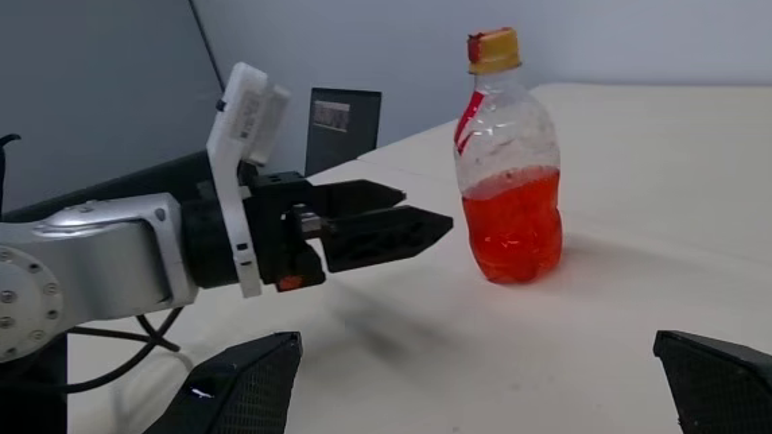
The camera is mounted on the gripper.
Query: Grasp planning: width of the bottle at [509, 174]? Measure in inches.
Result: Roughly 2.6 in.
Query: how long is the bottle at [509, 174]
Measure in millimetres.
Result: Roughly 160 mm.
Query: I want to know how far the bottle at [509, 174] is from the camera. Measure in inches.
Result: Roughly 12.7 in.
